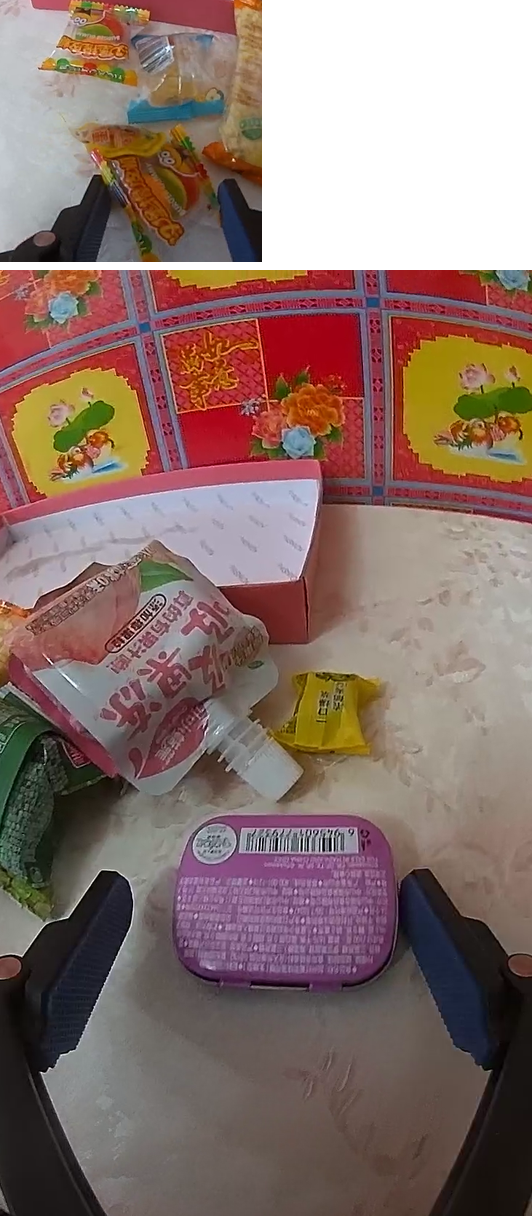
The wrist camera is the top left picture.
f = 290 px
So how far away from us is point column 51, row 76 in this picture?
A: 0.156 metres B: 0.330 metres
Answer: A
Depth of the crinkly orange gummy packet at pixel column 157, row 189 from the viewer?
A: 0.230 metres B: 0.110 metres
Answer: B
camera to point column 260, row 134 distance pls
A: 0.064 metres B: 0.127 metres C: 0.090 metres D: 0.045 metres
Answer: B
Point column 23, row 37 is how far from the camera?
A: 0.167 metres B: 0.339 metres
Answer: A
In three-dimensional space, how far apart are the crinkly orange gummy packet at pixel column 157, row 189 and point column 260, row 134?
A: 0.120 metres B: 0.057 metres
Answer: B
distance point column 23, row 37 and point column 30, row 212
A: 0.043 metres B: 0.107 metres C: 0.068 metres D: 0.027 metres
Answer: B
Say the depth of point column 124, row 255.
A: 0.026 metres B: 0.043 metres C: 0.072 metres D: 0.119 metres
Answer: D
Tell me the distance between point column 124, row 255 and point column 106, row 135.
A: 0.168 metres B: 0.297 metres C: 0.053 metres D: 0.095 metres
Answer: C
